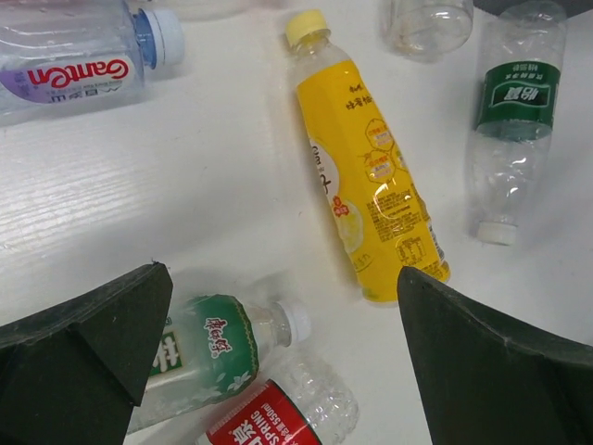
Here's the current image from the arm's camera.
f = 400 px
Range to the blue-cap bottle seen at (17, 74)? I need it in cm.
Roughly 19.4 cm from the viewpoint.

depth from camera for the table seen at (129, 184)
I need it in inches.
The table seen at (129, 184) sits about 10.3 in away.

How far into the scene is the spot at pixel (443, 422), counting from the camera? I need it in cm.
Close to 10.2 cm.

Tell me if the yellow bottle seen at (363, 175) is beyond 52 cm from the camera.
no

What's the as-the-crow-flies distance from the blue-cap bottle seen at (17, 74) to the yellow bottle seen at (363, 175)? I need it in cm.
~20.2 cm

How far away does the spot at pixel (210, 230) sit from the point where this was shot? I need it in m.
Depth: 0.284 m.

